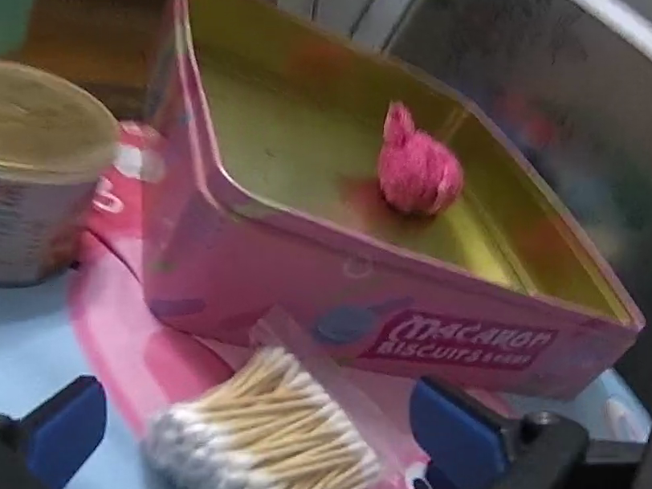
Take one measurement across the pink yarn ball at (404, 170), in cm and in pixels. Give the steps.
True span ≈ 6.0 cm
Edges: (380, 195), (436, 138)
Apparent span = √((436 - 380)² + (195 - 138)²) = 80 px
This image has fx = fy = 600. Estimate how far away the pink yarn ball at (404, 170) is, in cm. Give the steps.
Depth = focal length · true span / apparent span = 600 · 6.0 / 80 = 45.0 cm
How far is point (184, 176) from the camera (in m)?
0.23
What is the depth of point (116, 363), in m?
0.20
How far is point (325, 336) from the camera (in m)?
0.25
